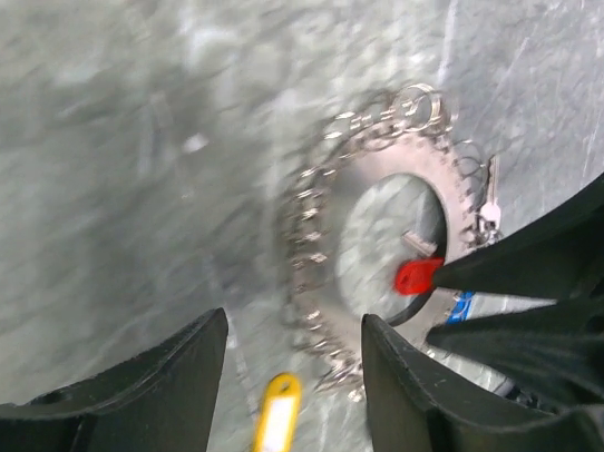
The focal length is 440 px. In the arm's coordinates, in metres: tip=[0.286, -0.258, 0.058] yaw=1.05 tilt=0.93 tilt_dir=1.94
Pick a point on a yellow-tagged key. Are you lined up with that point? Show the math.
Yellow-tagged key: pixel (274, 426)
Where the gripper would land if lowered straight down: (227, 293)
Gap right in the image ≈ 0.023 m
Gap up in the image ≈ -0.072 m
Image right, in the arm's axes = (cos(yaw), sin(yaw)) = (cos(1.05), sin(1.05)) = (0.498, 0.867)
Image up, in the arm's axes = (-sin(yaw), cos(yaw)) = (-0.867, 0.498)
Move = gap right * image right + gap up * image up = 0.023 * (0.498, 0.867) + (-0.072) * (-0.867, 0.498) = (0.074, -0.016) m
New position = tip + move = (0.286, -0.258) + (0.074, -0.016) = (0.360, -0.274) m
Length of the move = sqrt(0.074^2 + (-0.016)^2) = 0.076 m
Lined up (within 0.02 m)? 0.076 >= 0.02, so no
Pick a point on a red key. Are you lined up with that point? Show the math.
Red key: pixel (413, 277)
Where the gripper would land if lowered straight down: (227, 293)
Gap right in the image ≈ 0.118 m
Gap up in the image ≈ -0.009 m, after correcting for the viewing angle (in raw pixels, the point is above the landing spot)
Image right, in the arm's axes = (cos(yaw), sin(yaw)) = (cos(1.05), sin(1.05)) = (0.498, 0.867)
Image up, in the arm's axes = (-sin(yaw), cos(yaw)) = (-0.867, 0.498)
Move = gap right * image right + gap up * image up = 0.118 * (0.498, 0.867) + (-0.009) * (-0.867, 0.498) = (0.067, 0.098) m
New position = tip + move = (0.286, -0.258) + (0.067, 0.098) = (0.353, -0.160) m
Length of the move = sqrt(0.067^2 + 0.098^2) = 0.119 m
Lined up (within 0.02 m)? 0.119 >= 0.02, so no
